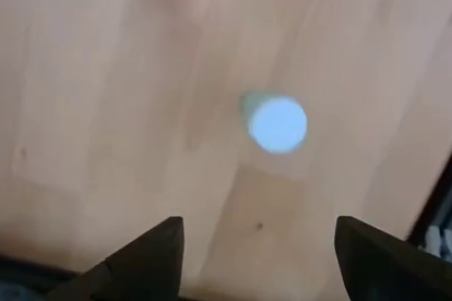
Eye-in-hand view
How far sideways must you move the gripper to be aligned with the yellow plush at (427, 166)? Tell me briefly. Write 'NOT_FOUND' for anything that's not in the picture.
NOT_FOUND
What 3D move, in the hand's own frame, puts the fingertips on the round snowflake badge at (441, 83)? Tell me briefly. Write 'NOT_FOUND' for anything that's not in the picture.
NOT_FOUND
